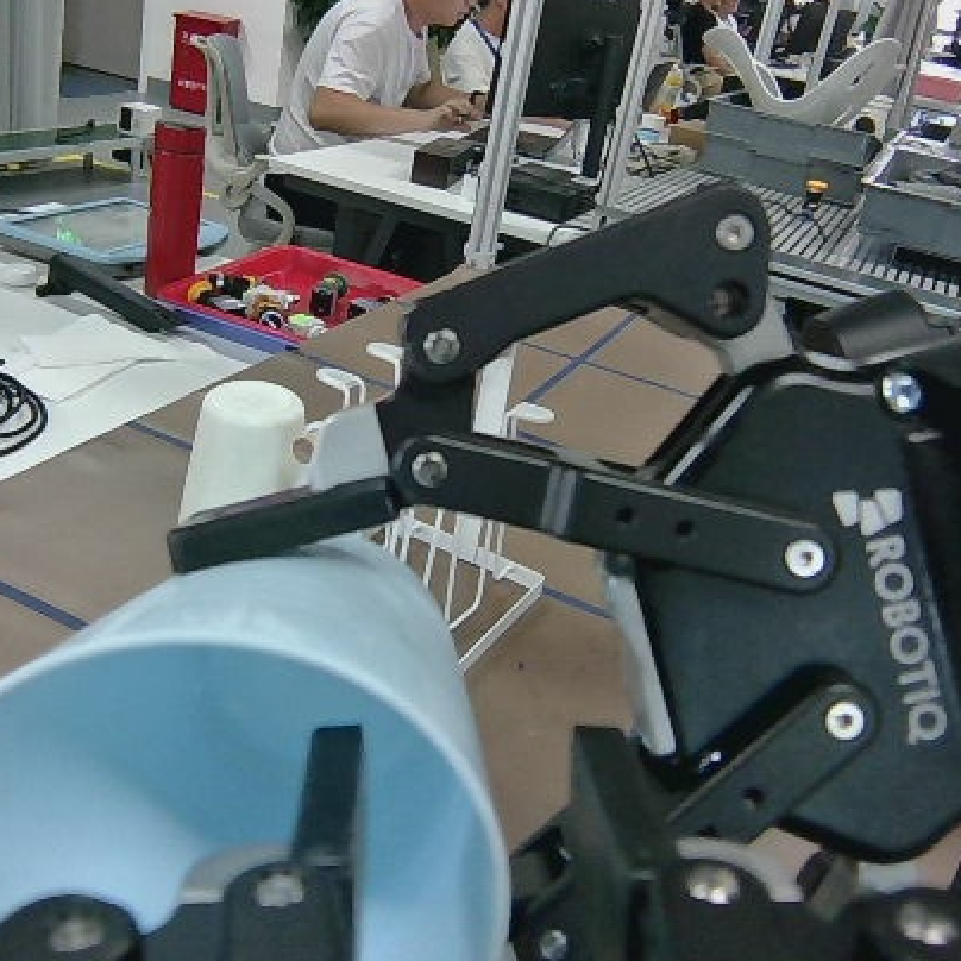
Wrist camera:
Align with the pale blue IKEA cup: left or right? Left
What's the approach-axis offset to the pale blue IKEA cup from the fingertips in mm? 36 mm
